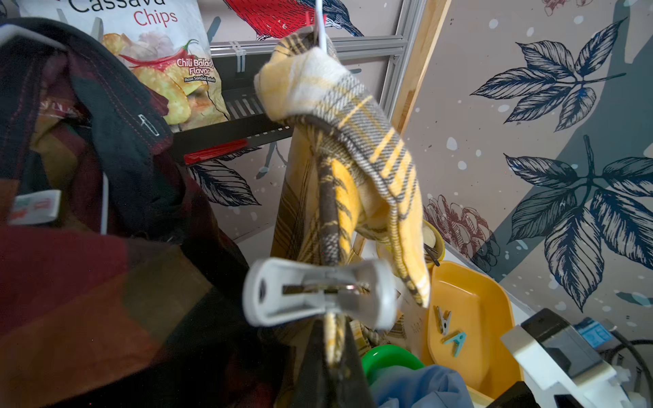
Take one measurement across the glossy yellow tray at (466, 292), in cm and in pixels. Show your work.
Actual size ≈ 17.1 cm
Edge pixels: (427, 336), (513, 322)
Apparent size = √((513 - 427)² + (336 - 322)²) = 87 px
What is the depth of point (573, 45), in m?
0.403
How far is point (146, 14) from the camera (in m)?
0.254
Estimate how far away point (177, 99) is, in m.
0.269
